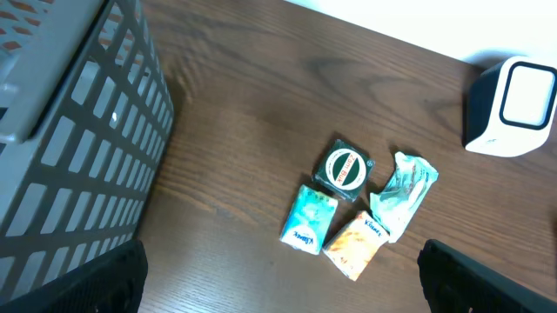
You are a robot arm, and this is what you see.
### As seen from the camera, a string stretched from the gripper to the mint packet at (314, 207) would run in which direction, right or left?
Right.

### To keep clear of the mint packet at (314, 207), which way should the gripper head, left or right, from the camera's view?
Left.

### To centre the soft green-and-white packet at (393, 204) in the frame, would a right or left pan of the camera help?
Right.

